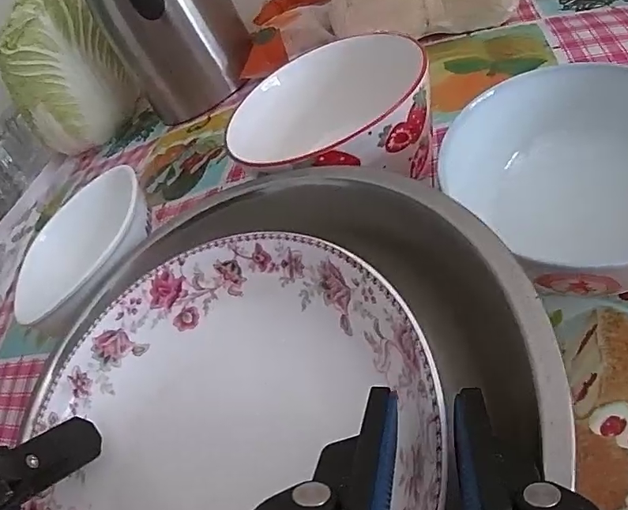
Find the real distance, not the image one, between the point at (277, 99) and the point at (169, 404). It comes to 17.9 centimetres.
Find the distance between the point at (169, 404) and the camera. It's about 19.4 centimetres away.
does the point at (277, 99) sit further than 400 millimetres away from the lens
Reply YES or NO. NO
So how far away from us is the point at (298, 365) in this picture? About 17.2 centimetres from the camera.
